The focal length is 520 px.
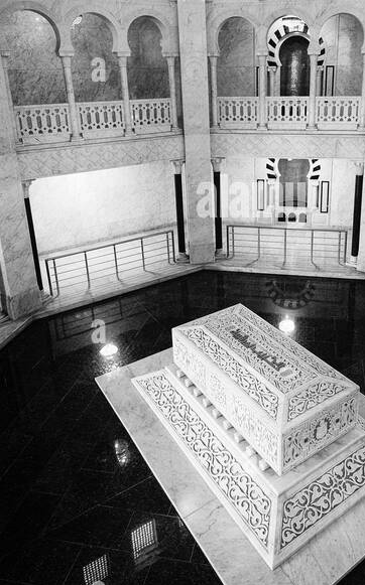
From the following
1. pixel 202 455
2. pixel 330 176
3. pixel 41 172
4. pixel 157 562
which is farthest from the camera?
pixel 330 176

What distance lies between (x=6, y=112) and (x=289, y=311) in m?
6.87

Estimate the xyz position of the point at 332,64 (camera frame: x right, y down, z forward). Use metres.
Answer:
(4.14, -6.26, 13.45)

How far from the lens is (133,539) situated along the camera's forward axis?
6.12 meters

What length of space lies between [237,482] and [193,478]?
0.71m

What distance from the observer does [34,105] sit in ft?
36.7

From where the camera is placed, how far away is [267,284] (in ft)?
40.2

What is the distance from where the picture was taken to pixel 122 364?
30.9ft

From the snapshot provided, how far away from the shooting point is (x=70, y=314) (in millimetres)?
11537

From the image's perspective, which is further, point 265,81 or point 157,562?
point 265,81

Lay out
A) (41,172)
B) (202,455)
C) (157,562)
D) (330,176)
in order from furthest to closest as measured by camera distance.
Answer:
(330,176)
(41,172)
(202,455)
(157,562)

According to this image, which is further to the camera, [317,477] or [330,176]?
[330,176]

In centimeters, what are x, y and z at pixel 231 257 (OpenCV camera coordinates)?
(137, -95, 1376)

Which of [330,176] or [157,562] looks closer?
[157,562]

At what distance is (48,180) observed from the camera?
1440 cm

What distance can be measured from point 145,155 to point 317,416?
8.06 meters

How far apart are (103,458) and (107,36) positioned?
10630 mm

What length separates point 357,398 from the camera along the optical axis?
25.1 feet

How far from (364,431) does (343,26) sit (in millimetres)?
11111

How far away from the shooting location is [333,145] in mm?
11831

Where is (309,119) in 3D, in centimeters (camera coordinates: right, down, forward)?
(304, -412, 1181)

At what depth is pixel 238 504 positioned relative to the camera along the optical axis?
618 cm

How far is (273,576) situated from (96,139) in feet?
30.2
